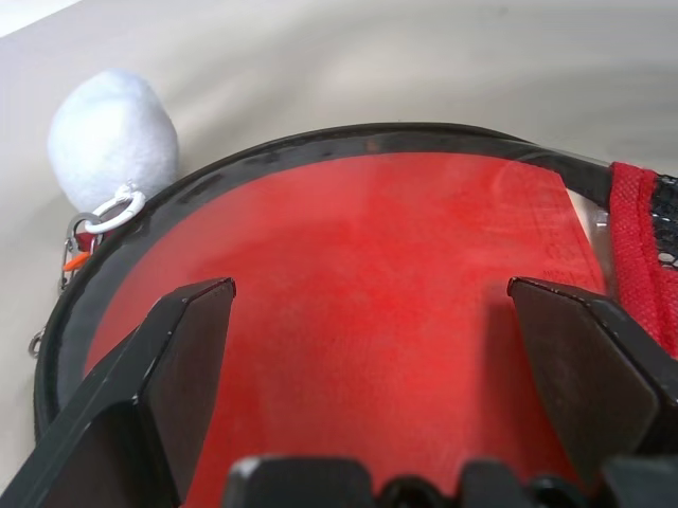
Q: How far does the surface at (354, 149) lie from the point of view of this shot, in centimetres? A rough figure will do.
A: The surface at (354, 149) sits about 16 cm away.
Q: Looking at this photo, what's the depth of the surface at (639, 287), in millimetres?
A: Approximately 106 mm.
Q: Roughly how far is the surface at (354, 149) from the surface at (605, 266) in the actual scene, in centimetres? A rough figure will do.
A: Best guess: 9 cm.
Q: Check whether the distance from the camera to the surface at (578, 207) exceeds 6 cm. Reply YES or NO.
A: YES
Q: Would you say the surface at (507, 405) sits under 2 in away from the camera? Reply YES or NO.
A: NO
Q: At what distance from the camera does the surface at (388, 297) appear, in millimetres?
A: It's about 115 mm away.
